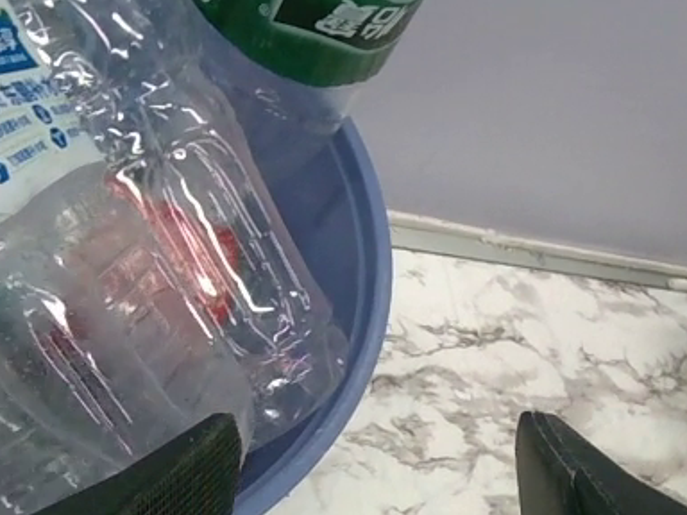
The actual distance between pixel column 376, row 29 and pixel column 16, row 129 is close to 11.0 centimetres.
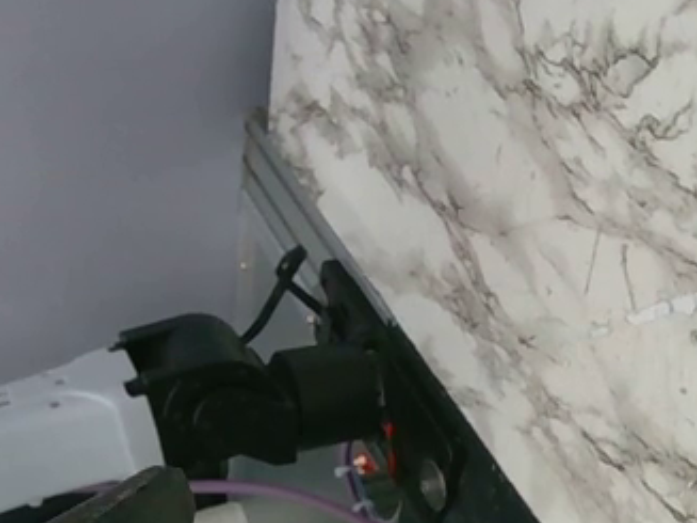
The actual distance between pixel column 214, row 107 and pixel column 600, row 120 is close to 45.8 centimetres.
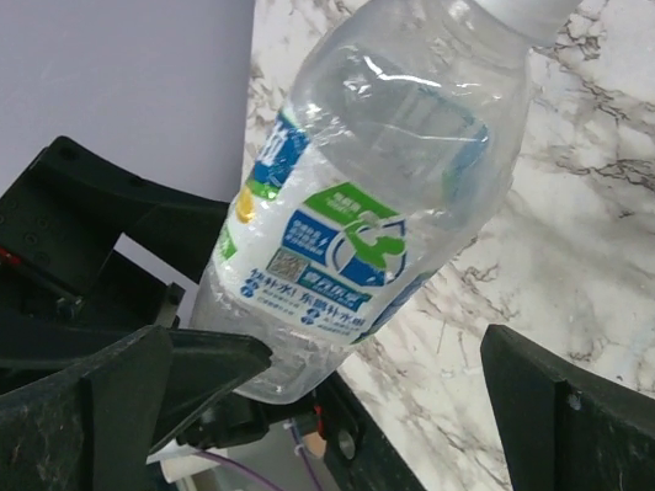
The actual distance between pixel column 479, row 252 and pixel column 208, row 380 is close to 21.3 centimetres.
